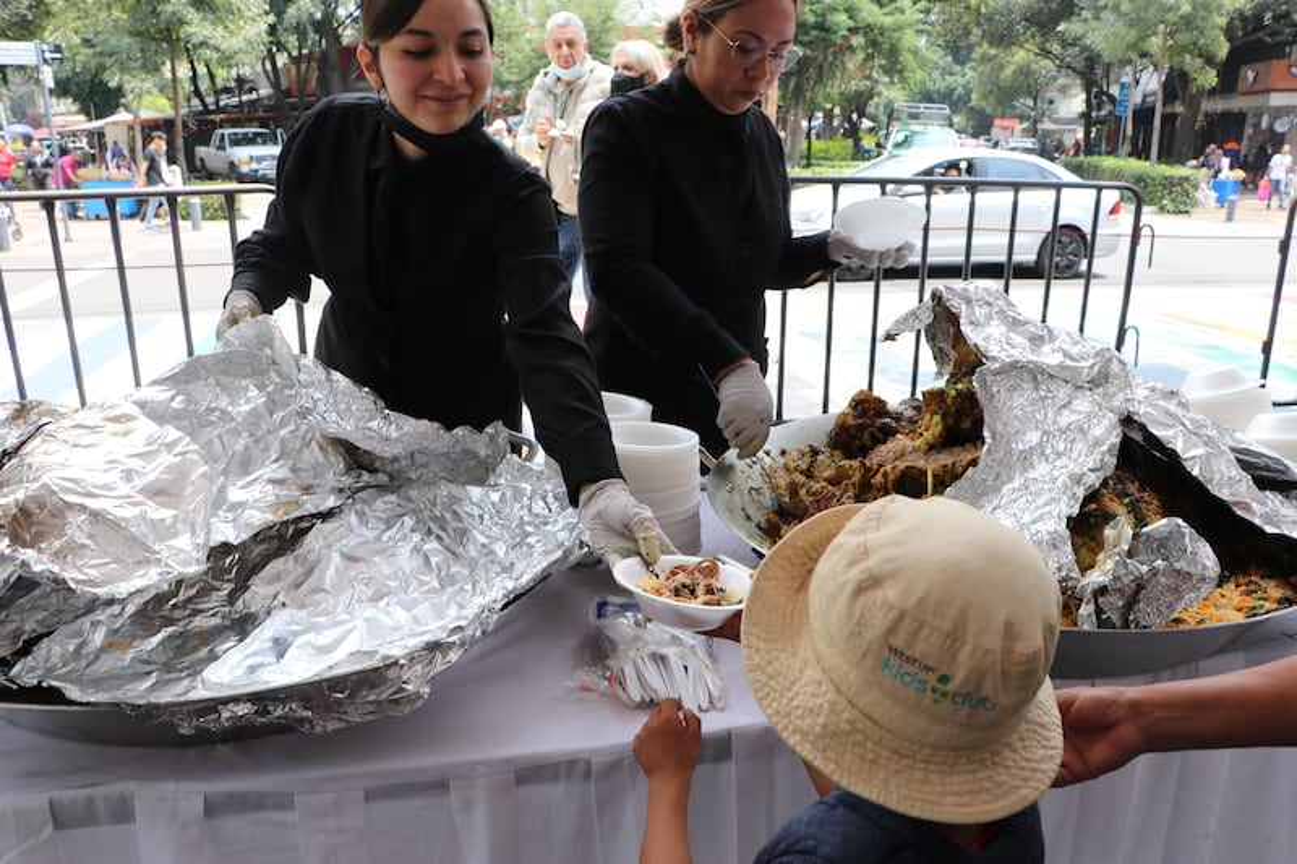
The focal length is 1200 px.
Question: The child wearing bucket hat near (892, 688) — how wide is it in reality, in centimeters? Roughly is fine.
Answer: 31 cm.

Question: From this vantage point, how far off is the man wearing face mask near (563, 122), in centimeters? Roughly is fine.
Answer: 484 cm.

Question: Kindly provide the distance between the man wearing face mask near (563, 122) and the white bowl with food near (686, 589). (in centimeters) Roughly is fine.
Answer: 392 cm.

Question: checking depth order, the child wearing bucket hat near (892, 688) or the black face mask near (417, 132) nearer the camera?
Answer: The child wearing bucket hat.

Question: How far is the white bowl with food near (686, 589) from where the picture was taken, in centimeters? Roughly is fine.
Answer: 120 cm.

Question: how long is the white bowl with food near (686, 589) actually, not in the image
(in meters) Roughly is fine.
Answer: 0.13 m.

